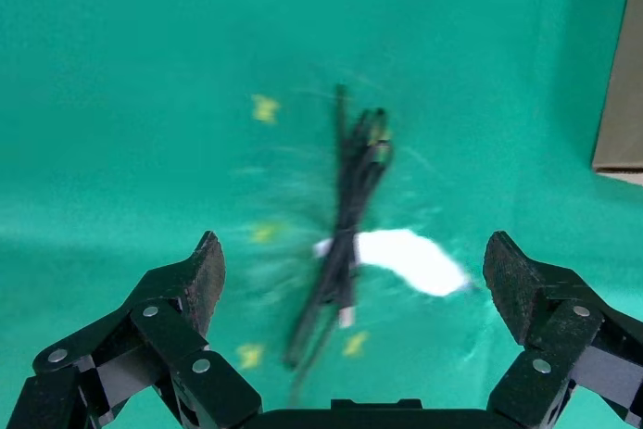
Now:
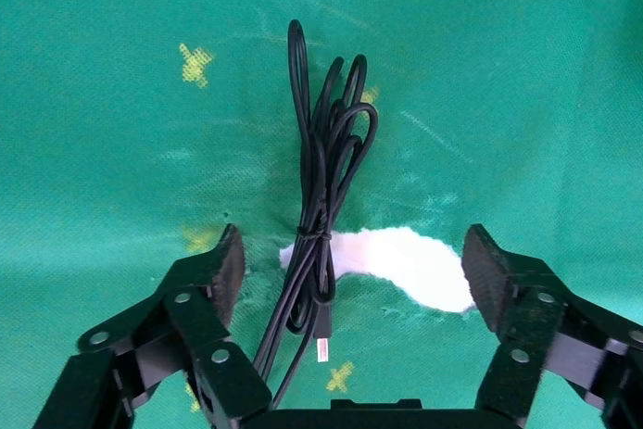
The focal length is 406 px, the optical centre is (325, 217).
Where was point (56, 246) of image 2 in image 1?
[156, 233]
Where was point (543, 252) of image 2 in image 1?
hidden
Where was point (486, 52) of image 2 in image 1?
[462, 110]
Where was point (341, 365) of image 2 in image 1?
[357, 333]
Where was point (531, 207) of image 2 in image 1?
[494, 218]
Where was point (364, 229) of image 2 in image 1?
[378, 229]
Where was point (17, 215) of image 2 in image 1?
[130, 209]
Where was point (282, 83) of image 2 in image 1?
[325, 124]
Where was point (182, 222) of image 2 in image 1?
[249, 219]
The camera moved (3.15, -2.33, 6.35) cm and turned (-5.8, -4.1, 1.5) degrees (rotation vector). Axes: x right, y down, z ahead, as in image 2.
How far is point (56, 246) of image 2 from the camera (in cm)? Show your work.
Same point in image 1: (156, 233)
Lens distortion: small
Without the rotation = (156, 233) rotated by (5.8, 4.1, -1.5) degrees = (189, 196)
Shift in x = 189 − 56 = 133 px
Pixels from centre = 189 − 325 = -136 px
Depth = (focal length × move right − pixels from centre × move ahead) ÷ shift = (406 × 3.15 − (-136) × 6.35) ÷ 133 = (1278.9 − (-863.6)) ÷ 133 = 2142.5 ÷ 133 = 16.1 cm
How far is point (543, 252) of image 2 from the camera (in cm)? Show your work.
Same point in image 1: hidden, so can't triangulate
Depth ≈ 18.8 cm
